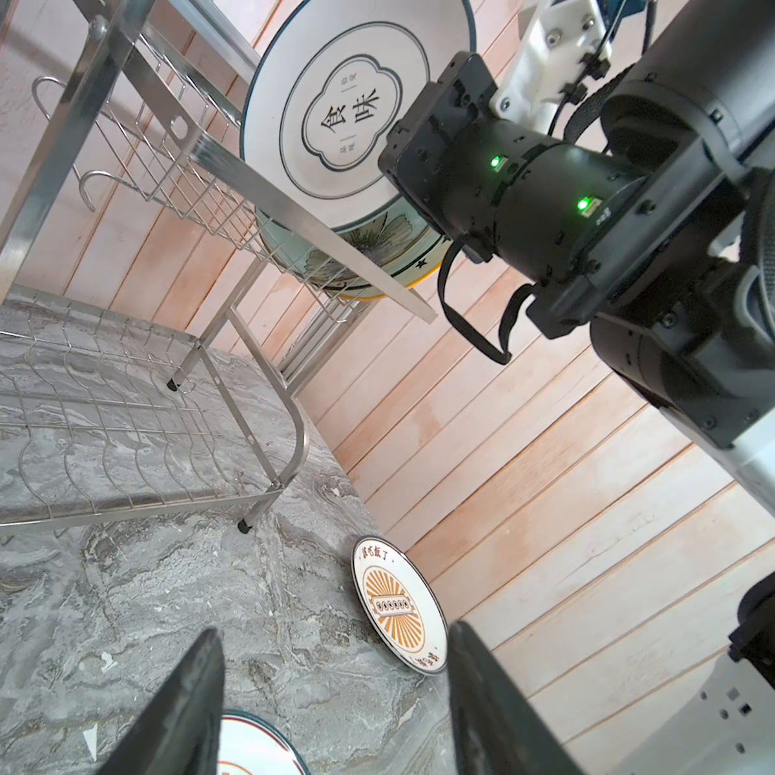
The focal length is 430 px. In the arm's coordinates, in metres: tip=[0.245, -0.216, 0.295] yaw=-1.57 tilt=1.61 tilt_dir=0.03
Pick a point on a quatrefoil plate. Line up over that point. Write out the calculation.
Quatrefoil plate: pixel (344, 100)
Going straight down, the gripper lands: below the picture
Error right in the picture ≈ -0.087 m
Error up in the picture ≈ 0.336 m
Picture right, in the arm's axes = (cos(yaw), sin(yaw)) = (cos(-1.57), sin(-1.57)) = (0.001, -1.000)
Picture up, in the arm's axes = (-sin(yaw), cos(yaw)) = (1.000, 0.001)
Move = error right × picture right + error up × picture up = -0.087 × (0.001, -1.000) + 0.336 × (1.000, 0.001) = (0.336, 0.087) m
New position = tip + move = (0.245, -0.216) + (0.336, 0.087) = (0.581, -0.129) m
Length of the move = √(0.336² + 0.087²) = 0.347 m
Lined up before the move (within 0.02 m)? 0.347 ≥ 0.02, so no
